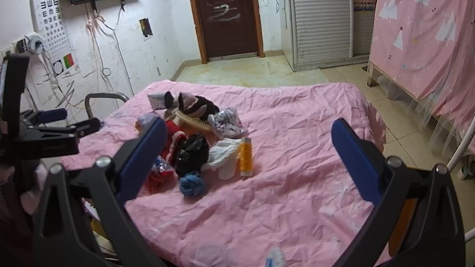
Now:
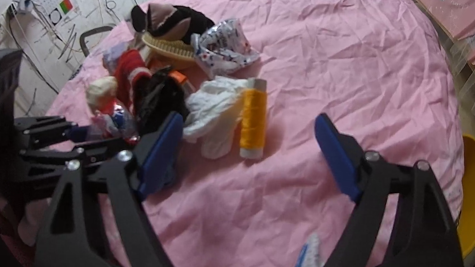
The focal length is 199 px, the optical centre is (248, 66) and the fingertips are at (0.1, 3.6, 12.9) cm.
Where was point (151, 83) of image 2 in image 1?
[188, 140]
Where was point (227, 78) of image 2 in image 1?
[231, 139]
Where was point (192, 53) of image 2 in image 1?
[208, 125]
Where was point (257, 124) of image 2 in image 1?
[248, 159]
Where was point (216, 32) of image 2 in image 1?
[223, 114]
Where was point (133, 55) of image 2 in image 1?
[171, 123]
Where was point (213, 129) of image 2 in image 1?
[225, 162]
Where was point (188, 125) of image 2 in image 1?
[211, 161]
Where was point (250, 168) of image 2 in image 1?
[247, 180]
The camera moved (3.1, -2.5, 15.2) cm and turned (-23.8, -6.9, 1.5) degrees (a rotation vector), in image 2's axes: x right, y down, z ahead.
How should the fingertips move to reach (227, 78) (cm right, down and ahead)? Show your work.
Same point in image 1: (231, 139)
Lens distortion: small
Without the rotation = (231, 139) rotated by (23.8, 6.9, -1.5) degrees = (256, 53)
Shift in x = 256 - 227 = 29 px
Pixels from centre = 256 - 248 = 8 px
Depth = (focal length · move right - pixels from centre · move ahead) / shift = (199 · 3.1 - 8 · 15.2) / 29 = (616.9 - 121.6) / 29 = 495.3 / 29 = 17.1 cm
Right of the camera = (x - centre x) · depth / focal length = (227 - 248) · 17.1 / 199 = -1.8 cm
Down from the camera = (y - centre y) · depth / focal length = (78 - 66) · 17.1 / 199 = 1.0 cm
From the fingertips = (right, down, depth) - fingertips = (-1.8, 1.0, 17.1) - (0.1, 3.6, 12.9) = (-1.9, -2.6, 4.2) cm
If I closed now, would that point be between the fingertips? no
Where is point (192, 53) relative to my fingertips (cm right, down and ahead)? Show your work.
Same point in image 1: (208, 125)
Lens distortion: small
Without the rotation = (208, 125) rotated by (23.8, 6.9, -1.5) degrees = (234, 41)
Shift in x = 234 - 192 = 42 px
Pixels from centre = 234 - 248 = -14 px
Depth = (focal length · move right - pixels from centre · move ahead) / shift = (199 · 3.1 - (-14) · 15.2) / 42 = (616.9 - (-212.8)) / 42 = 829.7 / 42 = 19.8 cm
Right of the camera ≈ -5.8 cm
Down from the camera ≈ -1.3 cm
From the fingertips = (right, down, depth) - fingertips = (-5.8, -1.3, 19.8) - (0.1, 3.6, 12.9) = (-5.9, -4.9, 6.9) cm
If I closed now, would that point be between the fingertips? no
